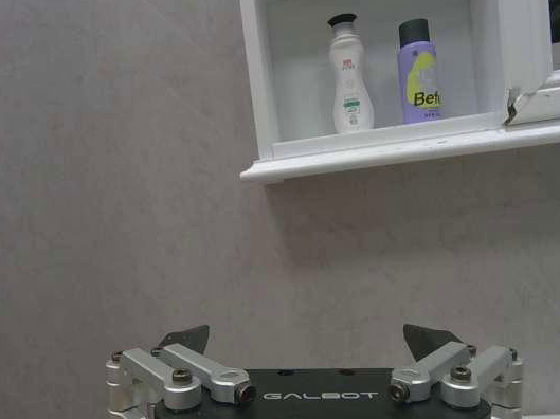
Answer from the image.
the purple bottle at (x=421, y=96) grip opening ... 4.1 centimetres
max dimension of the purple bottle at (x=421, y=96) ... 11.9 centimetres
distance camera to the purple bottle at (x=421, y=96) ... 48.7 centimetres
